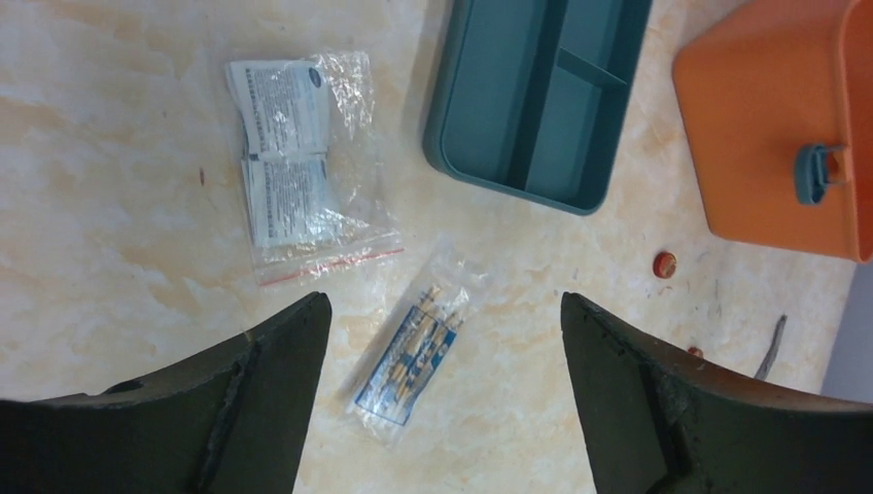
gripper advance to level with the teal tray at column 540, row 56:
22.9 cm
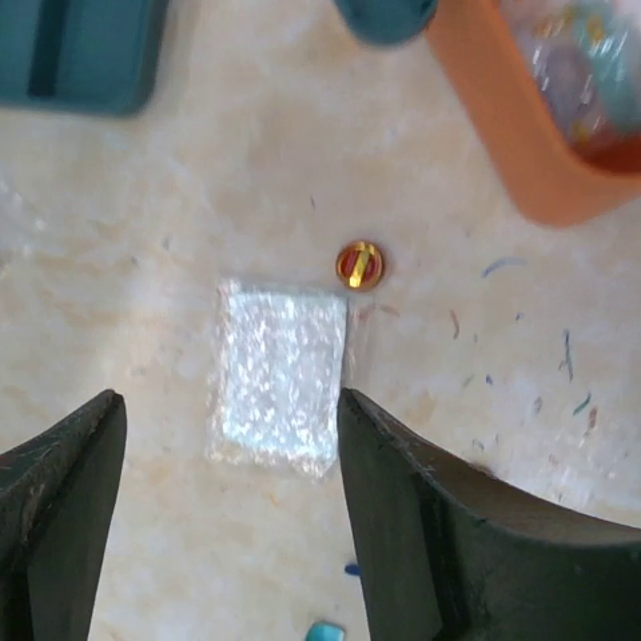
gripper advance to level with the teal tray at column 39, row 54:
28.4 cm
